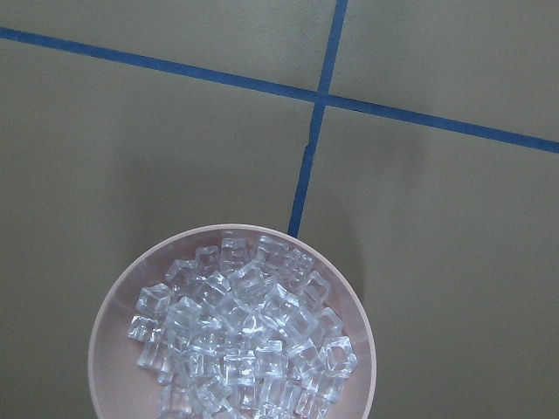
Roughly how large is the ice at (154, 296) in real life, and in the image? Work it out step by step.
Physical span ~ 2.6 cm
Edges: (149, 315), (159, 283)
Span in pixels = sqrt((159 - 149)**2 + (315 - 283)**2) = 34 px
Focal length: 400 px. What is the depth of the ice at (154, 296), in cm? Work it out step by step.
Distance = focal length * physical span / span in pixels = 400 * 2.6 / 34 = 30.6 cm
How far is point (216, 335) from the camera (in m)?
0.32
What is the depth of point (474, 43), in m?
0.37
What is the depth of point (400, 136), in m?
0.38
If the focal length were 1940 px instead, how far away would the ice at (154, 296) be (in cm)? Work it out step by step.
Distance = focal length * physical span / span in pixels = 1940 * 2.6 / 34 = 148.4 cm
